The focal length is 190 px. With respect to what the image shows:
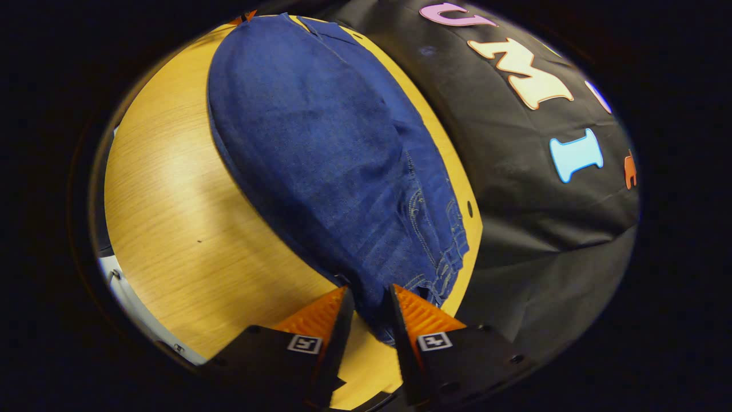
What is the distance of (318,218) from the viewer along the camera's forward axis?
0.136m

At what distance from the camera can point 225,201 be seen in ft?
0.316

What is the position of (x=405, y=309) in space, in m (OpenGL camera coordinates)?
(0.025, -0.074, -0.102)

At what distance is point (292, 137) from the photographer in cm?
13.1

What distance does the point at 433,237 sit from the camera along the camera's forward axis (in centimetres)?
25.6

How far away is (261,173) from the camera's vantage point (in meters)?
0.113

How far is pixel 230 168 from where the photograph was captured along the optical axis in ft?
0.331

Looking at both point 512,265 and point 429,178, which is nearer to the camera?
point 429,178

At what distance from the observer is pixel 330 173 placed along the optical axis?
152 mm

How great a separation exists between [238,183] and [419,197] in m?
0.219

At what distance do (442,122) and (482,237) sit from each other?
622mm

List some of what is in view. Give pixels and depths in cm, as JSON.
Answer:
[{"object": "jeans", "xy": [320, 142], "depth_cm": 14.9}, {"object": "stitched waist", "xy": [440, 257], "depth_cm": 25.9}]

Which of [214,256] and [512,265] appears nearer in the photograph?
[214,256]

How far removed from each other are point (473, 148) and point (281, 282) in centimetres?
72.1

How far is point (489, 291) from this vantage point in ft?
2.089

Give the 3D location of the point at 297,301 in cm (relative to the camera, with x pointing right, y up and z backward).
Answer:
(-5.1, -7.7, -11.4)

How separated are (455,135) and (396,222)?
59.0 cm
